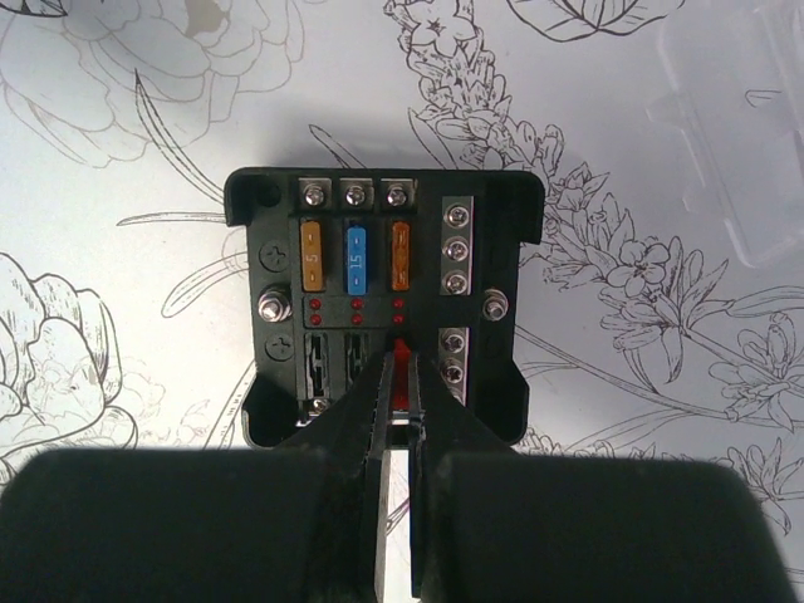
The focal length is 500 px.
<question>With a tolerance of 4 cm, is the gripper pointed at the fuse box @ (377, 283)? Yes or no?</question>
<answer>Yes.</answer>
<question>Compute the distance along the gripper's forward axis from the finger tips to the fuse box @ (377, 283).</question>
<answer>1.8 cm.</answer>
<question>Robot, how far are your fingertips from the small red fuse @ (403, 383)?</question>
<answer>3.7 cm.</answer>
